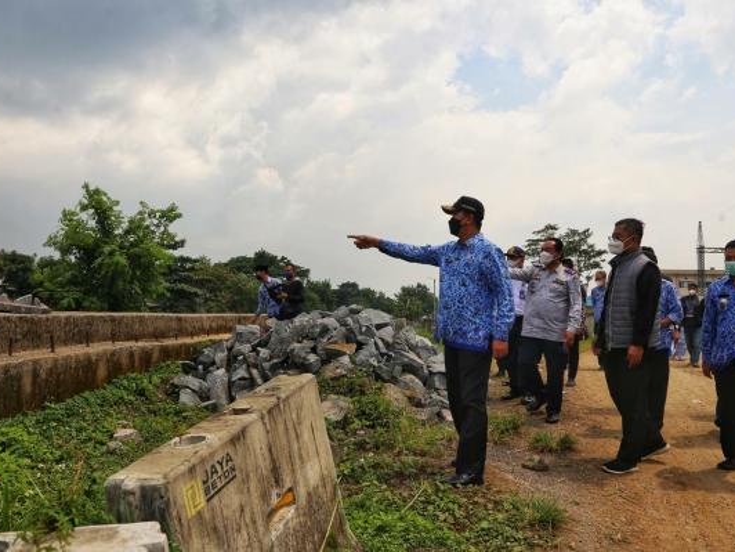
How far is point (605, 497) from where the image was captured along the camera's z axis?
4305mm

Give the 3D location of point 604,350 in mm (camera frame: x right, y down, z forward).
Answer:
(1896, 597, 4858)

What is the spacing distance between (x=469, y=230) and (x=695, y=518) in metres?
2.40

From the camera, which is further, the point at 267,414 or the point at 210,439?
the point at 267,414

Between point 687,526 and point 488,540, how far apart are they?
53.5 inches

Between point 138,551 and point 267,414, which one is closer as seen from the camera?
point 138,551

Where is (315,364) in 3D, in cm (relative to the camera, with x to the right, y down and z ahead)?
(-63, 108, 746)

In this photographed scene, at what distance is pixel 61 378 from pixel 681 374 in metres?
9.02

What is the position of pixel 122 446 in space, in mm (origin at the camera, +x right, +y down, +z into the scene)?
(-2244, 1556, 5599)

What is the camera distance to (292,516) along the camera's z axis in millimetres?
2593

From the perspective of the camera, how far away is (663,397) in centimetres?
548

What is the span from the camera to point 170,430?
20.6 ft

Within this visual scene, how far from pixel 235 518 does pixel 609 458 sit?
3979mm

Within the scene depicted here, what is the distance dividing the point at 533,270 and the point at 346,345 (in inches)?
107

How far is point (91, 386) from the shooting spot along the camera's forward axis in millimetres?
6880

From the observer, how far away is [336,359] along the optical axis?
7.64 m

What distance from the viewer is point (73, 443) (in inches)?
214

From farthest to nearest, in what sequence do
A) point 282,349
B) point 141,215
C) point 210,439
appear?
point 141,215
point 282,349
point 210,439

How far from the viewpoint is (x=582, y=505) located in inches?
163

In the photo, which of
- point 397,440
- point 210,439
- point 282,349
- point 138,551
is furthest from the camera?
point 282,349

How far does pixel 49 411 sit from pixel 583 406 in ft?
18.8

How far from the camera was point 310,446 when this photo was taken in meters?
3.02
